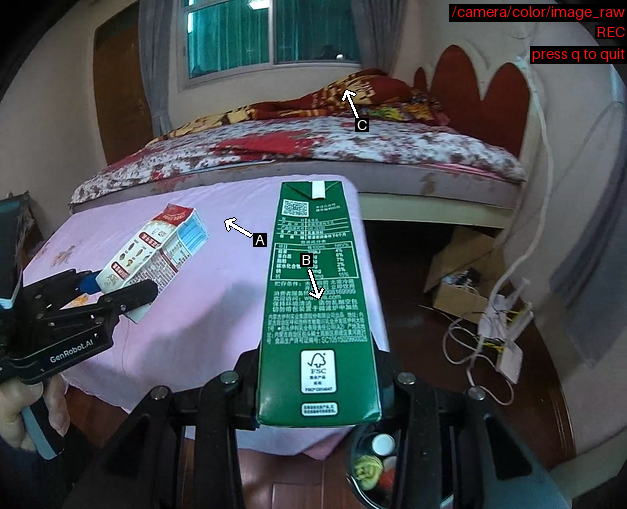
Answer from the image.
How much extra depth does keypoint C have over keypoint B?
Along the optical axis, keypoint C is offset behind keypoint B by 106.7 cm.

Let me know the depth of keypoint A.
From the viewpoint of this photo, keypoint A is 44.3 cm away.

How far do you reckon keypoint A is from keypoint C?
In the real scene, keypoint A and keypoint C are separated by 126.9 cm, point to point.

